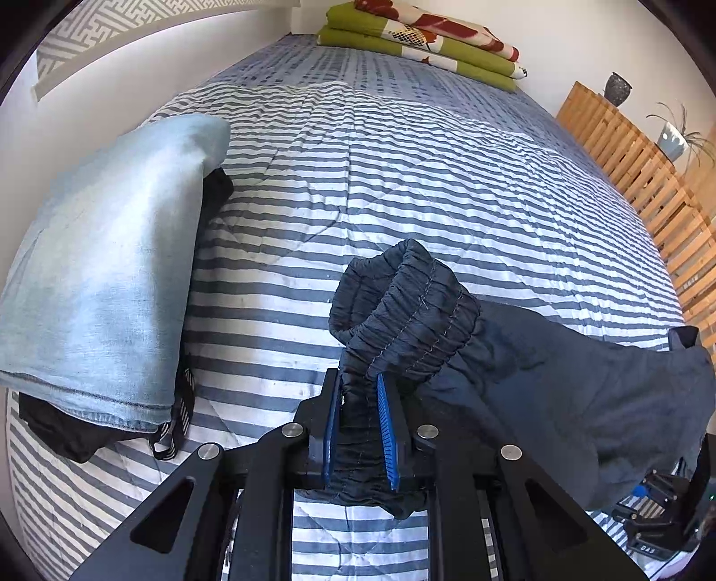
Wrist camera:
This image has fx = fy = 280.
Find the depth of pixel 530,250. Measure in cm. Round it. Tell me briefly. Estimated at 34 centimeters.
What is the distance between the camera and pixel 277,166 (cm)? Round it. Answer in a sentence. The camera is 33 centimeters from pixel 277,166.
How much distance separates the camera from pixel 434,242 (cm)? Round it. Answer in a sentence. That's 30 centimeters.
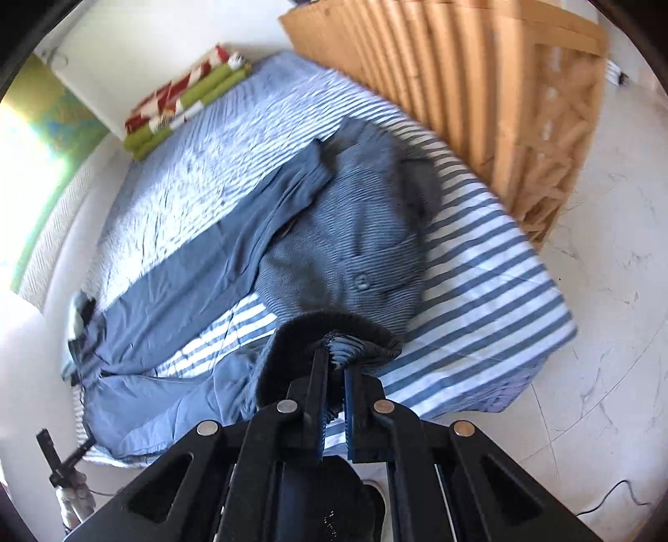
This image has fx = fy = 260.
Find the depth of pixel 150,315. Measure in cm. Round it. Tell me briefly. Estimated at 42 centimeters.
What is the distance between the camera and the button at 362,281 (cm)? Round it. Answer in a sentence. The camera is 25 centimeters from the button at 362,281.
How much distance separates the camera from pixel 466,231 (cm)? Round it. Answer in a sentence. That's 27 centimeters.
